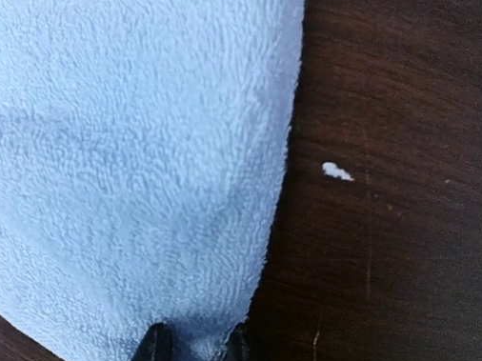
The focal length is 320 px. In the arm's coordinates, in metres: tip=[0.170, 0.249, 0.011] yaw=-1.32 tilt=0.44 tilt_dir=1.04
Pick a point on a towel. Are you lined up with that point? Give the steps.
Towel: at (90, 93)
Spot straight below the gripper: (198, 338)
Gap right in the image ≈ -0.032 m
Gap up in the image ≈ 0.076 m
Image right, in the arm's axes = (cos(yaw), sin(yaw)) = (cos(-1.32), sin(-1.32)) = (0.248, -0.969)
Image up, in the arm's axes = (-sin(yaw), cos(yaw)) = (0.969, 0.248)
Move = gap right * image right + gap up * image up = -0.032 * (0.248, -0.969) + 0.076 * (0.969, 0.248) = (0.066, 0.050) m
New position = tip + move = (0.170, 0.249) + (0.066, 0.050) = (0.236, 0.299) m
Length of the move = sqrt(0.066^2 + 0.050^2) = 0.083 m
Lined up (within 0.02 m)? 0.083 >= 0.02, so no
